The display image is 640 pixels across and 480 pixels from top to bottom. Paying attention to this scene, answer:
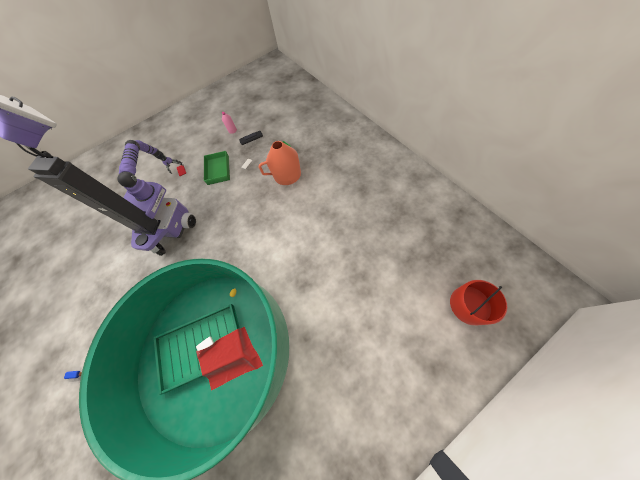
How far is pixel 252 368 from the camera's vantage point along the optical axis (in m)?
1.69

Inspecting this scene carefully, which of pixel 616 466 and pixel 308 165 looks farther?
pixel 308 165

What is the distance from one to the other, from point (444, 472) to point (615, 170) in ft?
5.93

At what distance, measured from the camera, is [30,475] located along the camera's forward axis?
1.58 metres

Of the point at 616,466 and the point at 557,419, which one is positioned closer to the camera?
the point at 616,466

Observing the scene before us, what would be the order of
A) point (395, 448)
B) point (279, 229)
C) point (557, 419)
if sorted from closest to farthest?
point (557, 419)
point (395, 448)
point (279, 229)

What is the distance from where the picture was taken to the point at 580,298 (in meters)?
1.68

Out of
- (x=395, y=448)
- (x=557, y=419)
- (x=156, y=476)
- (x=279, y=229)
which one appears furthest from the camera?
(x=279, y=229)

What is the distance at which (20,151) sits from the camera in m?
2.48

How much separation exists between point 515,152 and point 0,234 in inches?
184.10

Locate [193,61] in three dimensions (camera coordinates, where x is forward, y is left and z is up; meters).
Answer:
(2.830, 1.501, 2.118)

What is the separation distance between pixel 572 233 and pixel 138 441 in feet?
10.03

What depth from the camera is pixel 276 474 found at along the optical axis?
146.2 cm

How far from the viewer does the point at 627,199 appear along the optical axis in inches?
49.84

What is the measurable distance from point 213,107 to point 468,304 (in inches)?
133.12

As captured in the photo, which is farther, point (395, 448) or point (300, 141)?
point (300, 141)

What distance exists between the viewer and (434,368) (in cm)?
160.2

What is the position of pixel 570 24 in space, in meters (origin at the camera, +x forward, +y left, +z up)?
(1.068, -1.121, 0.965)

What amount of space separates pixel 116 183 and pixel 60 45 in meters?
1.23

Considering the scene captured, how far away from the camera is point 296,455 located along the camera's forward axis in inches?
58.63

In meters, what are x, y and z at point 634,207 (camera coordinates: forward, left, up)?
(1.262, -1.665, 0.172)

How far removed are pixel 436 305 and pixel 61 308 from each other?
3.09m

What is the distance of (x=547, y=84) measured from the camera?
125.0 centimetres
